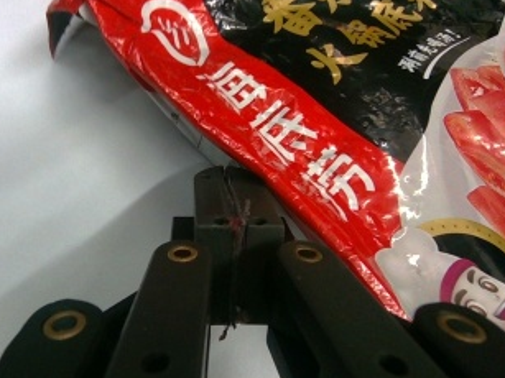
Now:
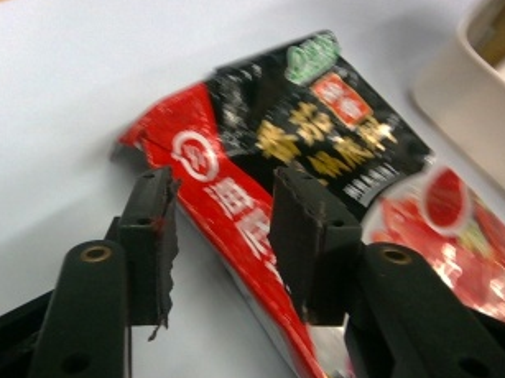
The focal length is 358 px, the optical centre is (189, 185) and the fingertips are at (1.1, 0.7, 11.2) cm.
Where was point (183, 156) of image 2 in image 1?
[157, 29]
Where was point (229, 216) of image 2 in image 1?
[236, 111]
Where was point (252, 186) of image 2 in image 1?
[264, 72]
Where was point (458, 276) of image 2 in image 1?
out of view
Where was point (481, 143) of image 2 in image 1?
out of view
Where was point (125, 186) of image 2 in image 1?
[85, 91]
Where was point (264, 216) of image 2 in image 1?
[286, 110]
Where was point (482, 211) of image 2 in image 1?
out of view
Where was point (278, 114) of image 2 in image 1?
out of view
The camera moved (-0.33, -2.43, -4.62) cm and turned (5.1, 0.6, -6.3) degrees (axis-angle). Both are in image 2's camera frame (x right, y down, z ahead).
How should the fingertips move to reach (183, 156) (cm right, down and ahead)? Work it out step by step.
Match in image 1: (157, 29)
Lens distortion: small
With the camera's turn undone = (157, 29) rotated by (-5.1, -0.6, 6.3) degrees = (169, 63)
Shift in y = 63 − 156 = -93 px
Pixels from centre = 63 − 185 = -122 px
Depth = (focal length × move down − pixels from centre × move ahead) / shift = (358 × (-2.43) − (-122) × (-4.62)) / (-93) = (-869.94 − 563.64) / (-93) = -1433.58 / (-93) = 15.4 cm
Right of the camera = (x − centre x) × depth / focal length = (183 − 189) × 15.4 / 358 = -0.3 cm
Down from the camera = (y − centre y) × depth / focal length = (156 − 185) × 15.4 / 358 = -1.2 cm
Offset = (right, down, depth) − fingertips = (-0.3, -1.2, 15.4) − (1.1, 0.7, 11.2) = (-1.4, -1.9, 4.2) cm
Between the fingers? no
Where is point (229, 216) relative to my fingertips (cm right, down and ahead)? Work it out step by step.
Match in image 1: (236, 111)
Lens distortion: small
With the camera's turn undone = (236, 111) rotated by (-5.1, -0.6, 6.3) degrees = (238, 149)
Shift in y = 149 − 216 = -67 px
Pixels from centre = 149 − 185 = -36 px
Depth = (focal length × move down − pixels from centre × move ahead) / shift = (358 × (-2.43) − (-36) × (-4.62)) / (-67) = (-869.94 − 166.32) / (-67) = -1036.26 / (-67) = 15.5 cm
Right of the camera = (x − centre x) × depth / focal length = (229 − 189) × 15.5 / 358 = 1.7 cm
Down from the camera = (y − centre y) × depth / focal length = (216 − 185) × 15.5 / 358 = 1.3 cm
Offset = (right, down, depth) − fingertips = (1.7, 1.3, 15.5) − (1.1, 0.7, 11.2) = (0.6, 0.6, 4.3) cm
Between the fingers? no
